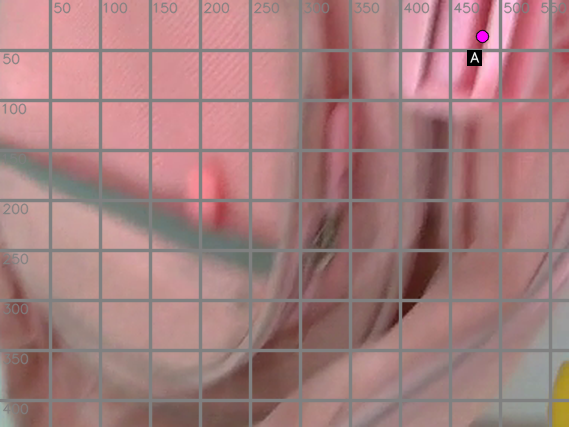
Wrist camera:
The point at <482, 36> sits 9.5 cm from the gripper's fingertips.
